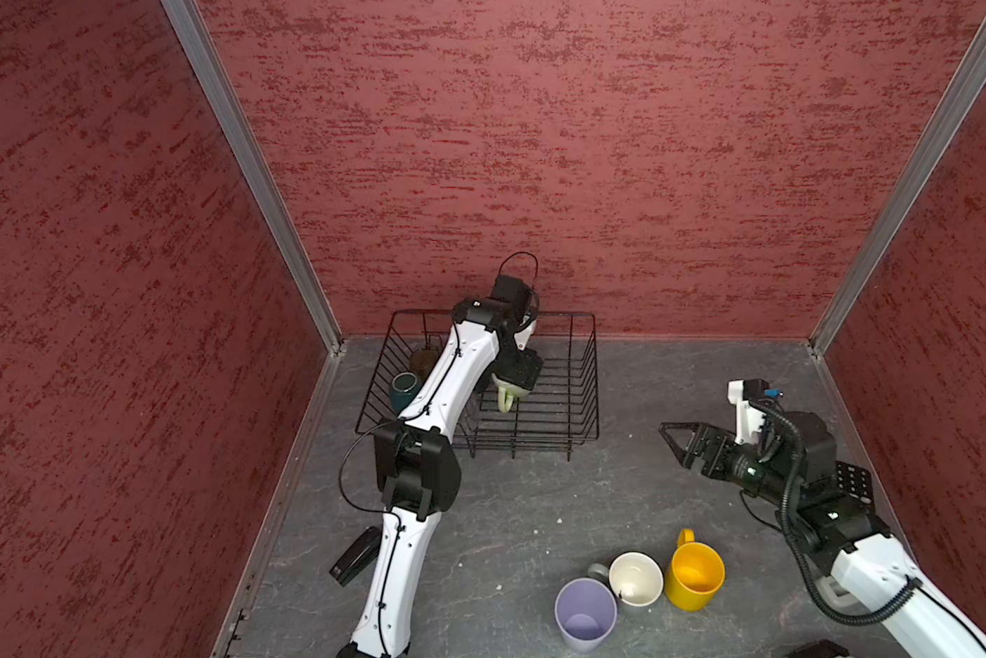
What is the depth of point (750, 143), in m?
0.91
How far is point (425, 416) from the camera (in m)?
0.63
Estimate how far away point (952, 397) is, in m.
0.87
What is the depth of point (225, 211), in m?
0.87
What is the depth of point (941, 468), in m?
0.90
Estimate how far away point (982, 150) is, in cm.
81.6
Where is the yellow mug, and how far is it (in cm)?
(695, 573), 86.4 cm
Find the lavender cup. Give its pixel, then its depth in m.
(585, 612), 0.831 m
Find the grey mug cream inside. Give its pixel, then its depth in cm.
(638, 577), 85.9 cm
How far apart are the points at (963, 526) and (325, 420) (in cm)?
120.8
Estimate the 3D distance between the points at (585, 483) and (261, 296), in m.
0.72
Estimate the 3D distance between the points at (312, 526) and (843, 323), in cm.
122.0
